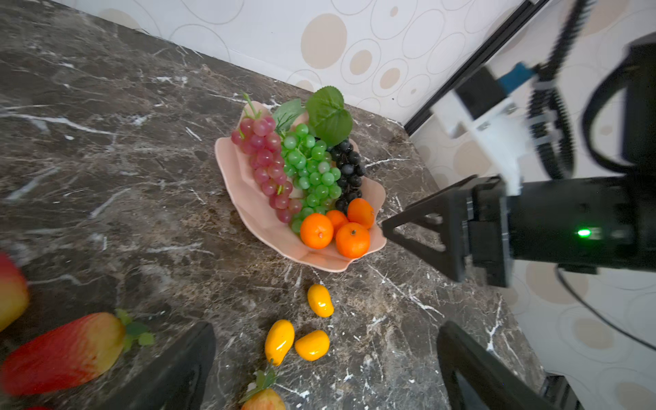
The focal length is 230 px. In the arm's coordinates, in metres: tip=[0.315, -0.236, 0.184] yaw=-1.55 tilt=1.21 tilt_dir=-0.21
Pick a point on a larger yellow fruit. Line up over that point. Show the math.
Larger yellow fruit: at (278, 342)
Going straight down, the gripper lands at: (224, 374)
Offset right in the picture ≈ 0.043 m
Offset up in the picture ≈ 0.024 m
Picture right, in the arm's axes = (cos(yaw), sin(yaw)) = (cos(-1.55), sin(-1.55)) = (0.021, -1.000)
Picture up, in the arm's axes = (-sin(yaw), cos(yaw)) = (1.000, 0.021)
Move = offset right × picture right + offset up × picture up = 0.043 × (0.021, -1.000) + 0.024 × (1.000, 0.021) = (0.025, -0.042) m
Goal = tip + move = (0.315, -0.236) + (0.025, -0.042) = (0.340, -0.278) m
Distance to move = √(0.025² + (-0.042)²) = 0.049 m
Already lined up (within 0.02 m)? 0.049 ≥ 0.02, so no
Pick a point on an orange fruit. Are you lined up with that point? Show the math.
Orange fruit: at (317, 229)
Going straight down, the gripper lands at: (224, 374)
Offset right in the picture ≈ 0.065 m
Offset up in the picture ≈ 0.137 m
Picture right, in the arm's axes = (cos(yaw), sin(yaw)) = (cos(-1.55), sin(-1.55)) = (0.021, -1.000)
Picture up, in the arm's axes = (-sin(yaw), cos(yaw)) = (1.000, 0.021)
Move = offset right × picture right + offset up × picture up = 0.065 × (0.021, -1.000) + 0.137 × (1.000, 0.021) = (0.138, -0.062) m
Goal = tip + move = (0.315, -0.236) + (0.138, -0.062) = (0.453, -0.298) m
Distance to move = √(0.138² + (-0.062)²) = 0.151 m
Lined up (within 0.02 m)? 0.151 ≥ 0.02, so no
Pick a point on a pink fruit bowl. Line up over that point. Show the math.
Pink fruit bowl: at (244, 190)
Going straight down, the gripper lands at: (224, 374)
Offset right in the picture ≈ -0.027 m (measured in the arm's xy plane; from this camera angle, the point appears right of the landing spot)
Offset up in the picture ≈ 0.170 m
Picture right, in the arm's axes = (cos(yaw), sin(yaw)) = (cos(-1.55), sin(-1.55)) = (0.021, -1.000)
Picture up, in the arm's axes = (-sin(yaw), cos(yaw)) = (1.000, 0.021)
Move = offset right × picture right + offset up × picture up = -0.027 × (0.021, -1.000) + 0.170 × (1.000, 0.021) = (0.169, 0.031) m
Goal = tip + move = (0.315, -0.236) + (0.169, 0.031) = (0.484, -0.205) m
Distance to move = √(0.169² + 0.031²) = 0.172 m
Already lined up (within 0.02 m)? 0.172 ≥ 0.02, so no
